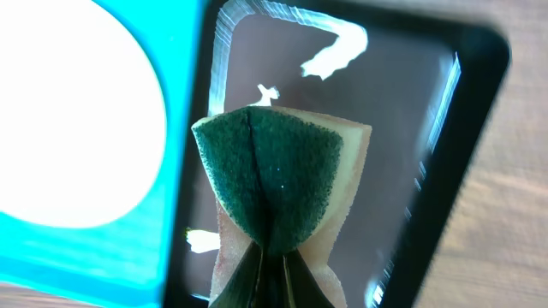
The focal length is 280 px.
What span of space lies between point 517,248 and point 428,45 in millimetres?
180

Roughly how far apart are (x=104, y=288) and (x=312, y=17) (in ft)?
0.999

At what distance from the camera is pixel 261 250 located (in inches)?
3.19

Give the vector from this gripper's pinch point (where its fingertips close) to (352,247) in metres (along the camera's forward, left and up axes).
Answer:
(0.140, -0.069, -0.046)

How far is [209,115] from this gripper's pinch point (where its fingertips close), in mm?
150

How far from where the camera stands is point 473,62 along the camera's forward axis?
195mm

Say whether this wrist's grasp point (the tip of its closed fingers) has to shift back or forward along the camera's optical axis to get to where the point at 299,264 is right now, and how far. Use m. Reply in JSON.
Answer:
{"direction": "back", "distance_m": 0.021}

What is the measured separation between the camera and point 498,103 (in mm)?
202

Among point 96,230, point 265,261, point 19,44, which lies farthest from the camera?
point 96,230

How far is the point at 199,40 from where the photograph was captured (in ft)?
0.684

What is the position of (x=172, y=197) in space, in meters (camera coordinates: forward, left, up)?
(0.241, 0.086, -0.038)

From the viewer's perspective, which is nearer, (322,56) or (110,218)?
(322,56)

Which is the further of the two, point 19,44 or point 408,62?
point 19,44

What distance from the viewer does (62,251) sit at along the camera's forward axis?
0.264m

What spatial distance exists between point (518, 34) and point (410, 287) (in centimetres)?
19.6

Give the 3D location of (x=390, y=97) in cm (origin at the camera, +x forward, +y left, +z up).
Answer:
(20.6, -8.9, 4.1)

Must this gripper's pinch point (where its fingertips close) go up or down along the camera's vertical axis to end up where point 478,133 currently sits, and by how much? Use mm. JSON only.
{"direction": "up", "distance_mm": 47}

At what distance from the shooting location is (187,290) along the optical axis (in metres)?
0.256

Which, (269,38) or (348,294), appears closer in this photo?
(269,38)

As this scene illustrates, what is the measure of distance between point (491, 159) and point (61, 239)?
14.94 inches

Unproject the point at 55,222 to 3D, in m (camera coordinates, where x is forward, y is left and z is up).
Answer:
(0.256, 0.202, -0.065)

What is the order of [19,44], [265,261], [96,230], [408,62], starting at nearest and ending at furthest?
[265,261] < [408,62] < [19,44] < [96,230]

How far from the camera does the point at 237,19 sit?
202 millimetres

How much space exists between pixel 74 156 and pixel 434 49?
29.9 cm

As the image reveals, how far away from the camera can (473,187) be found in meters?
0.217

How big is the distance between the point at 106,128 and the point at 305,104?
16.5 centimetres

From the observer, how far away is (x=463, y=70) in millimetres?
196
